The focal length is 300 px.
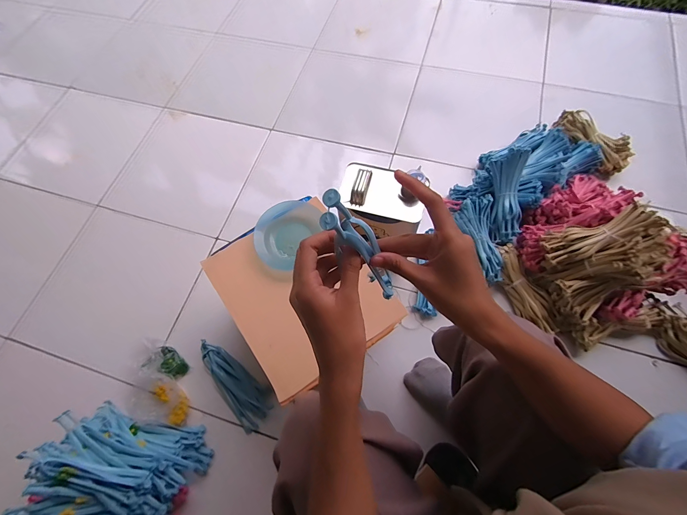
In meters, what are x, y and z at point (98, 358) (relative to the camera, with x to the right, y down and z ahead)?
(-0.586, 0.242, 0.724)

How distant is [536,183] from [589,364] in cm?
42.1

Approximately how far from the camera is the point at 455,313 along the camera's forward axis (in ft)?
0.830

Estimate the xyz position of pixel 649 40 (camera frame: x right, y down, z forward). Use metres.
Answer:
(1.033, -0.732, 1.014)

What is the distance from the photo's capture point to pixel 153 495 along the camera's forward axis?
54.1 cm

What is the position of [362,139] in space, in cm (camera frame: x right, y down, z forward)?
(8.7, -52.3, 133.7)

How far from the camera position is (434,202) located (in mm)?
250

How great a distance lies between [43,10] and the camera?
1.265m

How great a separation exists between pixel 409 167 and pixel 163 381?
0.802 m

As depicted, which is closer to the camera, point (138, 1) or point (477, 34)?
point (477, 34)

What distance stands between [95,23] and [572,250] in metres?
1.920

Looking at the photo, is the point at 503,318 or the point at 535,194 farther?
the point at 535,194

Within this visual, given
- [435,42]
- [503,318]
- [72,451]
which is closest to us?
[503,318]

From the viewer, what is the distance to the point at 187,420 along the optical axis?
25.55 inches

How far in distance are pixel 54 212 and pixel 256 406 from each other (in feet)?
4.009

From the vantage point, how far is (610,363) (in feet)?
2.135

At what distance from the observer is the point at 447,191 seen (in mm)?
825

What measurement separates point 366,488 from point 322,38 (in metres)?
1.277

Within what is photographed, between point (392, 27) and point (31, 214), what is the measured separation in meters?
1.508

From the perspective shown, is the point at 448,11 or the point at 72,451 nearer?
the point at 72,451

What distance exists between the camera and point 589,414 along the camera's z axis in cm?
26.4

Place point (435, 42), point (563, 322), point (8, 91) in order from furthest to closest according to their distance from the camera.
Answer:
point (8, 91) → point (435, 42) → point (563, 322)

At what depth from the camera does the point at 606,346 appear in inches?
25.98
